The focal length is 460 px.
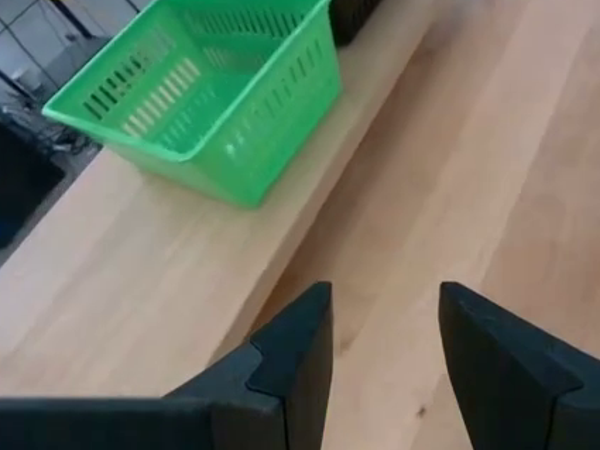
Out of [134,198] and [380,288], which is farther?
[134,198]

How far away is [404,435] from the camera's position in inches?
7.56

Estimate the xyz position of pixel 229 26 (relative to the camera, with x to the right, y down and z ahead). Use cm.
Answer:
(-4.4, -12.6, 29.4)

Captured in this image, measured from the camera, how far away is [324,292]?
9.8cm

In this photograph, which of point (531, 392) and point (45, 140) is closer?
point (531, 392)

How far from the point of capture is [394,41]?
0.277 m

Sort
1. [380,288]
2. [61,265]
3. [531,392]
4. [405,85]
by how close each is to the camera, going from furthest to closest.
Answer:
[405,85]
[61,265]
[380,288]
[531,392]

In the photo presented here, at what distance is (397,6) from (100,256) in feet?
0.798

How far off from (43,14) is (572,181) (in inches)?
157.96

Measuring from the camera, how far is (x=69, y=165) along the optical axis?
247.4 cm

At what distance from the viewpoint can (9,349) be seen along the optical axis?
26.7cm

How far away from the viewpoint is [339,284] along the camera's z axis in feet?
0.821

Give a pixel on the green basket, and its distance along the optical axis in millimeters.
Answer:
(206, 96), 331 millimeters

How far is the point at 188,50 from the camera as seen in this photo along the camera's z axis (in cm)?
32.8

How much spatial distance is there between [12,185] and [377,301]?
8.088 feet

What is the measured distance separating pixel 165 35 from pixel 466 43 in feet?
0.685

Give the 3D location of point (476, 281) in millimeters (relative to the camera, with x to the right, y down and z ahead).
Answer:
(86, 28, 216)

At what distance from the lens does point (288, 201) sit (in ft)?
0.780
